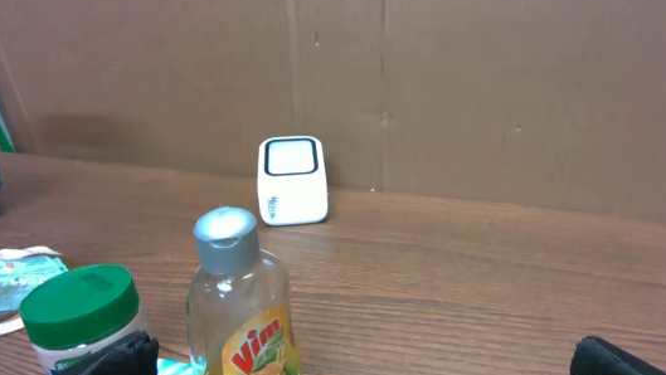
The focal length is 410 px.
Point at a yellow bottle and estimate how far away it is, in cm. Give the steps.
Pixel: (244, 358)
Endpoints: (187, 326), (289, 316)
Size in pixels = sqrt((289 - 187)**2 + (326 - 316)**2) = 102 px
Physical size ~ 5.6 cm
Distance from the camera = focal length * physical size / size in pixels = 410 * 5.6 / 102 = 22.5 cm
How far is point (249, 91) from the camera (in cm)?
65.3
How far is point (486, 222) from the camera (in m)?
0.563
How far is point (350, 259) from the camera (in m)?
0.478
